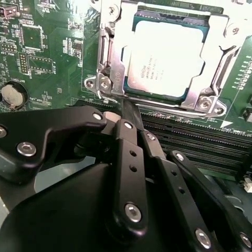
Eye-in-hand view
**Question:** Which is closer to the camera if you compare the cpu at (167, 55) and the surface at (244, 153)?
**Answer:** The cpu at (167, 55).

**Question:** camera to the surface at (1, 105) distance pls
**Answer:** Approximately 18.4 cm.

**Question:** what's the real distance the cpu at (167, 55) to the surface at (99, 149)
**Answer:** Approximately 7.0 cm.

**Question:** How do the surface at (36, 36) and the surface at (240, 25) compare, which is closer to the camera?
**Answer:** The surface at (240, 25).

**Question:** Estimate depth: the surface at (61, 9).
**Answer:** Approximately 13.1 cm.

**Question:** What depth would a depth sensor at the camera report for the surface at (163, 122)?
**Answer:** Approximately 16.3 cm.

